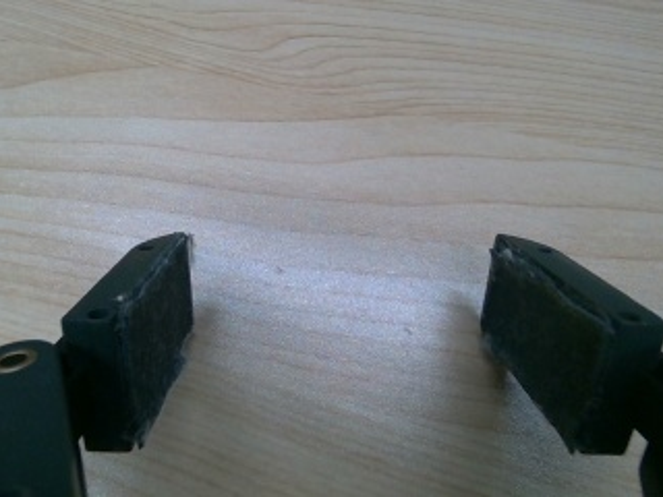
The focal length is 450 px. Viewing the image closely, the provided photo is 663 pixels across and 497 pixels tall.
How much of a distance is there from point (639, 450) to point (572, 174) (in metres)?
0.072

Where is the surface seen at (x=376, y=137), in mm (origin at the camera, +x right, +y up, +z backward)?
(13, 32, -131)

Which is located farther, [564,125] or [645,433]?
[564,125]

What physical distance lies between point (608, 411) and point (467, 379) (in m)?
0.035

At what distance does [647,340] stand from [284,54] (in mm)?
127

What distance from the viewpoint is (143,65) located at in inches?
5.55

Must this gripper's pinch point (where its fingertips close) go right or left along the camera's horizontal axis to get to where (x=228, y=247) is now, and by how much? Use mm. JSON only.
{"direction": "left", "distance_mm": 27}

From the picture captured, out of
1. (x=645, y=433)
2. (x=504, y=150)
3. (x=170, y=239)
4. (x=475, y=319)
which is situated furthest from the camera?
(x=504, y=150)

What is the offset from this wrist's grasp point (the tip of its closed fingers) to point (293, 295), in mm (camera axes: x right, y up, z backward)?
(-10, -5, 7)

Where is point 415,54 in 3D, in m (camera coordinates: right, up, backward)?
(0.027, 0.063, -0.149)

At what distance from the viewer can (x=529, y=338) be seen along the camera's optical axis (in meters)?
0.078

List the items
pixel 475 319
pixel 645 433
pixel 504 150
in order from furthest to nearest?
1. pixel 504 150
2. pixel 475 319
3. pixel 645 433

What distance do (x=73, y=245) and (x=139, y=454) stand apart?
54mm

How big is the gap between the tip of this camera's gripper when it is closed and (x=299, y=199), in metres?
0.023

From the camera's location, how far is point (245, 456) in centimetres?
8.8

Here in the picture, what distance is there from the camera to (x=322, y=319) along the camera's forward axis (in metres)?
0.103

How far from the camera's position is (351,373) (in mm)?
98

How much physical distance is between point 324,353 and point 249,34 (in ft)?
0.366

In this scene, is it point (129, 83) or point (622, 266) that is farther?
point (129, 83)

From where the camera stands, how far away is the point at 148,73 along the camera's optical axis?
0.139 m

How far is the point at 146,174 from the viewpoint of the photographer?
0.120 m

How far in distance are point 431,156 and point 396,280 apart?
0.133 feet

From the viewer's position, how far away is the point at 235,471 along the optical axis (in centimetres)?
8.7

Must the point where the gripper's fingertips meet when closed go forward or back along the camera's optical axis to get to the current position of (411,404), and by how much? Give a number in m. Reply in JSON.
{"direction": "back", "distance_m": 0.017}

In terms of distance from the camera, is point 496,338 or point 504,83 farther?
point 504,83

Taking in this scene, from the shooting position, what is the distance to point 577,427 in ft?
0.223

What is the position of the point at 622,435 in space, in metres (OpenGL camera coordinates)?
(0.041, -0.027, -0.067)
